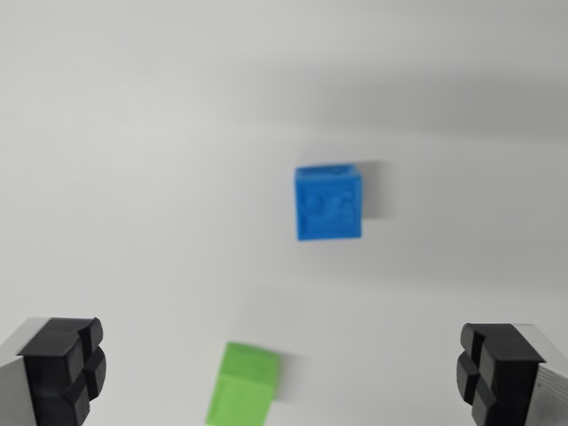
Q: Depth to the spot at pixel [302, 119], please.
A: approx. 15.8 inches
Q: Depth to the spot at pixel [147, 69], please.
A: approx. 15.5 inches
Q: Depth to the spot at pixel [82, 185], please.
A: approx. 16.5 inches
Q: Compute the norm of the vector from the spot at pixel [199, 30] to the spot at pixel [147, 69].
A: approx. 2.2 inches
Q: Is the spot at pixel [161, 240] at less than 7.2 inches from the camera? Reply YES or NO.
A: NO
